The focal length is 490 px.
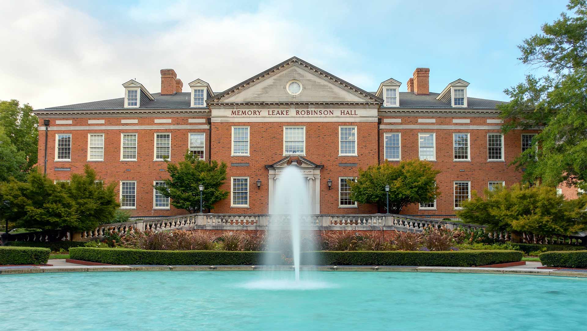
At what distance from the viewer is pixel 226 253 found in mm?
19141

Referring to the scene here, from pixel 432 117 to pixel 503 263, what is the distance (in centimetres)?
1822

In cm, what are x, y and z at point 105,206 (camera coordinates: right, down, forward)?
(-966, 212, 2505)

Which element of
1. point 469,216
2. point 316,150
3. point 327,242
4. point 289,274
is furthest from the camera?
point 316,150

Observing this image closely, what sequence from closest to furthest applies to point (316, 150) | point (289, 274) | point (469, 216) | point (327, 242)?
point (289, 274)
point (327, 242)
point (469, 216)
point (316, 150)

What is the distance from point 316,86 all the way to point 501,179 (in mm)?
15049

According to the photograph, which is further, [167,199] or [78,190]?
[167,199]

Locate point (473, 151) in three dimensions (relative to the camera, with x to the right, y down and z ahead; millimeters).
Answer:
(13126, -1050, 35719)

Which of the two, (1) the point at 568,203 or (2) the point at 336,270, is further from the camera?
(1) the point at 568,203

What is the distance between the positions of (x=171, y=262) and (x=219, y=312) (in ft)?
27.8

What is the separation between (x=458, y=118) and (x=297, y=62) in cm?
1252

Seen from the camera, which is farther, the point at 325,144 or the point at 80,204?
the point at 325,144

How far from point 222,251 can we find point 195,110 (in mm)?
18797

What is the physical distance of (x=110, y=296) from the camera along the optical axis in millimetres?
13148

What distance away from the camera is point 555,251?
2028 centimetres

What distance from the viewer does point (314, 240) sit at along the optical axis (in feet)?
73.3

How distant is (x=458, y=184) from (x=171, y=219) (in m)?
20.7

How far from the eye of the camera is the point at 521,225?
75.8ft

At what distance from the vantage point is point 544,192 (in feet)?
78.4

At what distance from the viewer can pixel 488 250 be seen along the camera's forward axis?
1928 centimetres

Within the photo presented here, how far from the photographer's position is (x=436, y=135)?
35.8 meters

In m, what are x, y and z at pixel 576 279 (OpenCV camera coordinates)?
(9.51, 3.84, 16.42)

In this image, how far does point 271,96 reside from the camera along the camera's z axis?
34.7 metres
